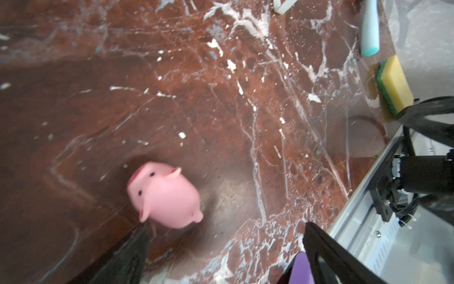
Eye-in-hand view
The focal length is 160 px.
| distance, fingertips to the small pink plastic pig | 41 millimeters |
